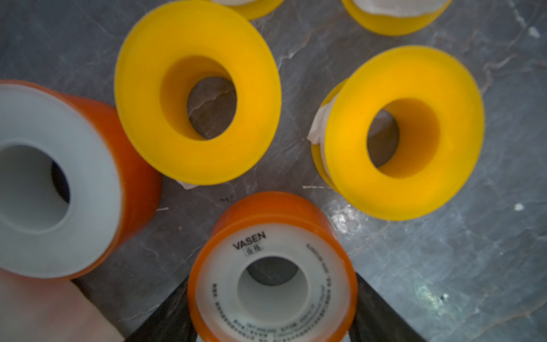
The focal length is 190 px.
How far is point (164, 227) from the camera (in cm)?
10.1
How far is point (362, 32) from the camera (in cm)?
8.5
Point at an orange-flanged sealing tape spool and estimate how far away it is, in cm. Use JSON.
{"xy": [271, 219], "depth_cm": 7.1}
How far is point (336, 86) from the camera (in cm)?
8.9
